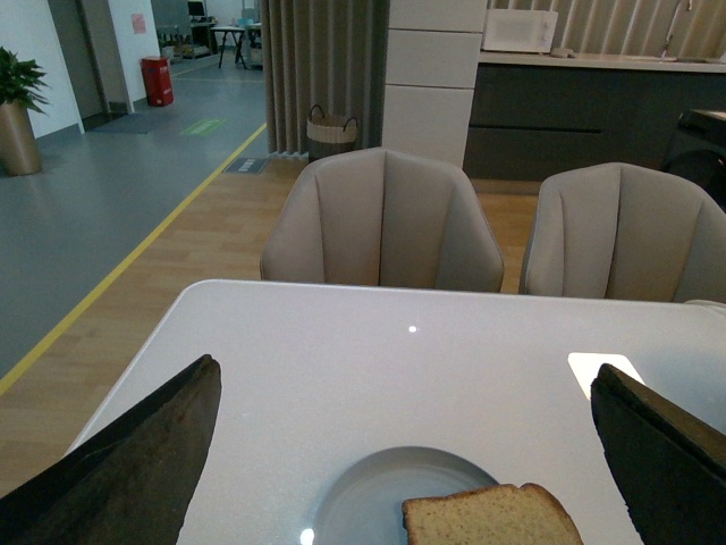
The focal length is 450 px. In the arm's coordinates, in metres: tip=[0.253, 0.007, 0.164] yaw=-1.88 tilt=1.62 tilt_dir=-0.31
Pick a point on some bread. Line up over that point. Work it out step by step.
Bread: at (505, 513)
Going straight down, the gripper lands: below the picture
Gap right in the picture ≈ 0.126 m
Gap up in the picture ≈ 0.176 m
Picture right, in the arm's axes = (cos(yaw), sin(yaw)) = (cos(-1.88), sin(-1.88)) = (-0.304, -0.953)
Picture up, in the arm's axes = (-sin(yaw), cos(yaw)) = (0.953, -0.304)
Move = gap right × picture right + gap up × picture up = 0.126 × (-0.304, -0.953) + 0.176 × (0.953, -0.304) = (0.129, -0.174) m
Goal = tip + move = (0.253, 0.007) + (0.129, -0.174) = (0.382, -0.167) m
Distance to move = √(0.129² + (-0.174)²) = 0.217 m
Lined up before the move (within 0.02 m)? 0.217 ≥ 0.02, so no
